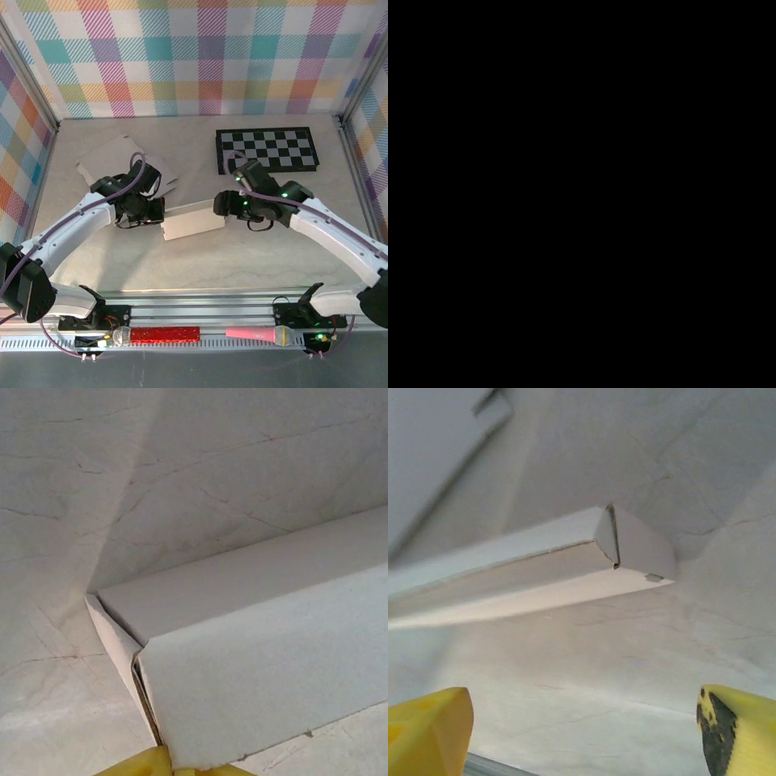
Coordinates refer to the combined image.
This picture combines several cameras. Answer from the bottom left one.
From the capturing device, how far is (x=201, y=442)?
8.48 inches

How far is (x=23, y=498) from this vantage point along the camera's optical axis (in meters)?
0.191

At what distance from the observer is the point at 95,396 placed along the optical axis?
0.195 meters

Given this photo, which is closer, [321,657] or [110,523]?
[321,657]

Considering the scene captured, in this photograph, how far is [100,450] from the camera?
0.200 m

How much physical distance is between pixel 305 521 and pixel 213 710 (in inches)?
6.96

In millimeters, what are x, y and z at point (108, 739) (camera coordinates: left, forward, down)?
(46, 223, 84)

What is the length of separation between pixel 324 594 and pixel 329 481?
6.30 inches

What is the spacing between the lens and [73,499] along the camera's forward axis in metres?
0.199

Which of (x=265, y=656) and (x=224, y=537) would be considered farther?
(x=224, y=537)

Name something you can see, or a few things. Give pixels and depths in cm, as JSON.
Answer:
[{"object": "box", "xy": [319, 643], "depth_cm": 9.6}]

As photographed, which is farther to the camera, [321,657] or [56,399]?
[56,399]

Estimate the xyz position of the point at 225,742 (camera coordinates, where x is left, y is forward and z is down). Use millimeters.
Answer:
(-6, 84, 32)

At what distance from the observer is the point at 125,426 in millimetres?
202

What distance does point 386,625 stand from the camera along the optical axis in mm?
102

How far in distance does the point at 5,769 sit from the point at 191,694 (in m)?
0.170

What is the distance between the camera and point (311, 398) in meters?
0.232
